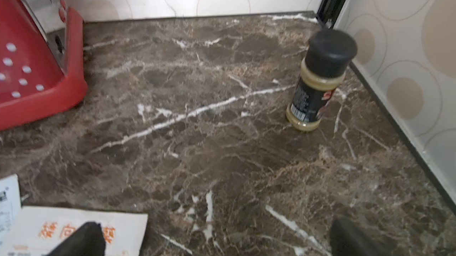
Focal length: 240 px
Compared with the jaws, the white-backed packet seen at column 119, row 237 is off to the left.
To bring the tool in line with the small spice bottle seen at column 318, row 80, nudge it right.
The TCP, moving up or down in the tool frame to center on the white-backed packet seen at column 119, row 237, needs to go 9.7 centimeters down.
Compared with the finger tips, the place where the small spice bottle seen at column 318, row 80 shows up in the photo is higher.
